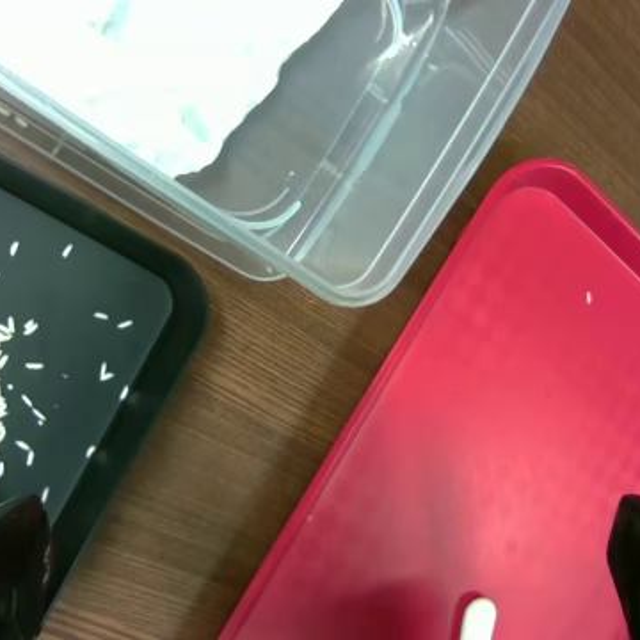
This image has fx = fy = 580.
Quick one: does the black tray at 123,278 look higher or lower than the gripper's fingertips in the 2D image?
The black tray at 123,278 is higher in the 2D image.
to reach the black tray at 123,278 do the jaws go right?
no
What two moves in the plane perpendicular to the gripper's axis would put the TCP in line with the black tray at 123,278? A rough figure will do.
The sideways and vertical offset from the gripper's axis to the black tray at 123,278 is 95 mm left and 24 mm down.
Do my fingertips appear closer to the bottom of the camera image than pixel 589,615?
No.
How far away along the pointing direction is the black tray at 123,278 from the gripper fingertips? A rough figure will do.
In the gripper's forward direction, the gap from the tips to the black tray at 123,278 measures 170 mm.
